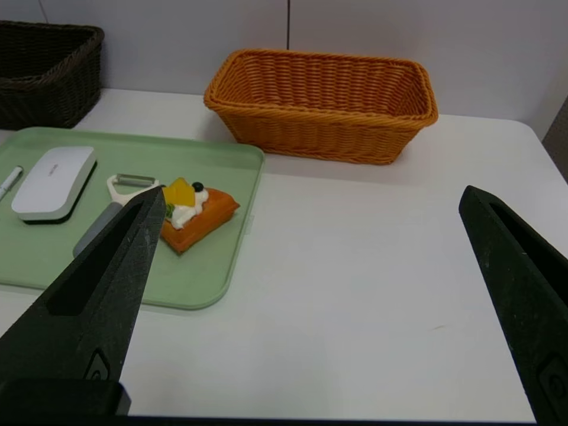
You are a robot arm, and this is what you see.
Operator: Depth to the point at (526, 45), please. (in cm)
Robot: Approx. 55.0 centimeters
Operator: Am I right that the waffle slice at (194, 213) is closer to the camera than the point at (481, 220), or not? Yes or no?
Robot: No
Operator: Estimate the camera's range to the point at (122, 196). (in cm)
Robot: Approx. 44.8 centimeters
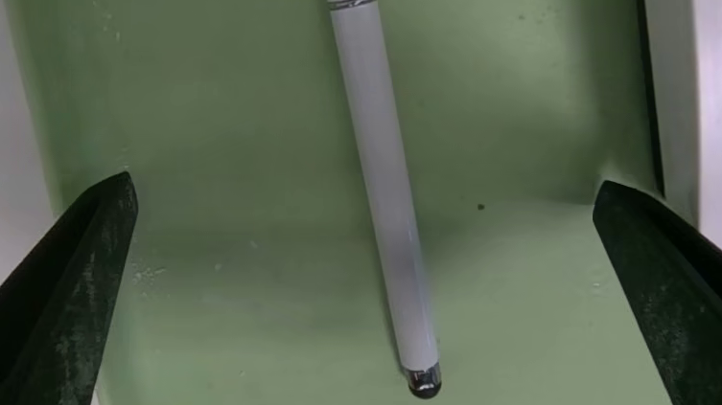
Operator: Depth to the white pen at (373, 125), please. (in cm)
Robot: Approx. 12.6 centimeters
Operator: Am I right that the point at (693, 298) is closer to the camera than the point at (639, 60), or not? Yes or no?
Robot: Yes
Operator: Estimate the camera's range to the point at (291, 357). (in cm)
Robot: Approx. 15.1 centimeters
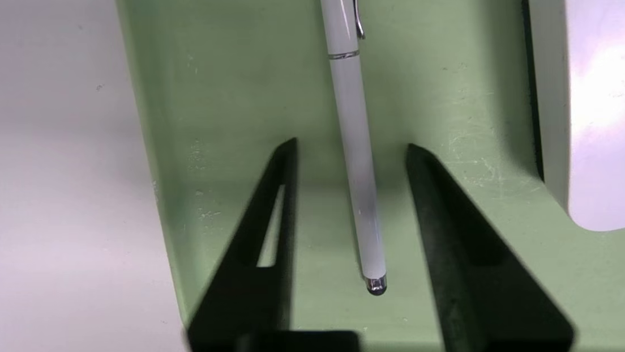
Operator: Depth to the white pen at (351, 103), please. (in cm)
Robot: Approx. 10.8 centimeters
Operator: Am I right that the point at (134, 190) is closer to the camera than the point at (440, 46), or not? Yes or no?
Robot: No
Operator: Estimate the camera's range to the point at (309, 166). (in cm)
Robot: Approx. 12.2 centimeters
